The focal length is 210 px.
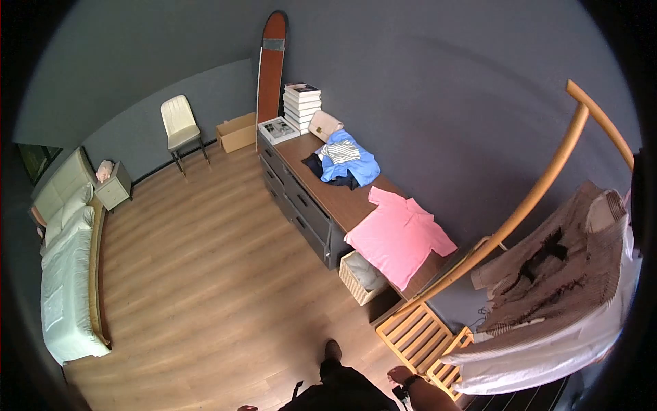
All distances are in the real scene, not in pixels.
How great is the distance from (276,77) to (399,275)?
1534 mm

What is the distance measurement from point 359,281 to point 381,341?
0.465 m

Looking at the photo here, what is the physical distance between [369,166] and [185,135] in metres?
1.939

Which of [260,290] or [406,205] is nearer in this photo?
[406,205]

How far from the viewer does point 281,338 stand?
1117 mm

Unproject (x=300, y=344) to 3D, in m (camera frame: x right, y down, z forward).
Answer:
(-0.174, 0.911, 1.108)

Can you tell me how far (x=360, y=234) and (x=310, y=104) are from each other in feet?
2.971

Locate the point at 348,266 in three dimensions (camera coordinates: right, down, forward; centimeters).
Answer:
(12.5, 39.3, 123.2)

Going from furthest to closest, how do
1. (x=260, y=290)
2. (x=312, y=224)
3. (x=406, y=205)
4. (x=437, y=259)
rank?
(x=260, y=290)
(x=312, y=224)
(x=406, y=205)
(x=437, y=259)

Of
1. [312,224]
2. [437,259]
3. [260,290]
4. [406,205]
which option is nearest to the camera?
[437,259]

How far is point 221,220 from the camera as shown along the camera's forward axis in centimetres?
167.5

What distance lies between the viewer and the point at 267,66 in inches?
57.96

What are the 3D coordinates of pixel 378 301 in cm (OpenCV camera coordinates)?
(35.3, 68.8, 131.1)

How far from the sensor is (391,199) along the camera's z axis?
3.314 ft

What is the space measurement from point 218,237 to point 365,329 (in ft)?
4.424

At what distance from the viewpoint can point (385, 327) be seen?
115.4 centimetres

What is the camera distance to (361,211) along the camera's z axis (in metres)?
0.967

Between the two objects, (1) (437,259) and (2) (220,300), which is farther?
(2) (220,300)

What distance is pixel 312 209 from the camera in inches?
44.30

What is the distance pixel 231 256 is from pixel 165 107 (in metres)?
1.813

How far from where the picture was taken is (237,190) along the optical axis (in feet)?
6.324

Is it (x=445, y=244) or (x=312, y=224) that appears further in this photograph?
(x=312, y=224)

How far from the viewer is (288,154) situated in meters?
1.257
